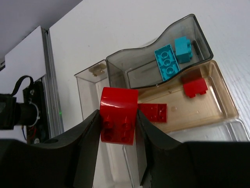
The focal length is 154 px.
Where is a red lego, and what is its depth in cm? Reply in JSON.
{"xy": [118, 117], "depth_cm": 12.8}
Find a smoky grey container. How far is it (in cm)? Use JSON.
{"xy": [132, 72], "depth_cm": 32.4}
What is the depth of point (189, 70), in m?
0.216
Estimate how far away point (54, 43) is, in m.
0.470
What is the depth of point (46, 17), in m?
0.503
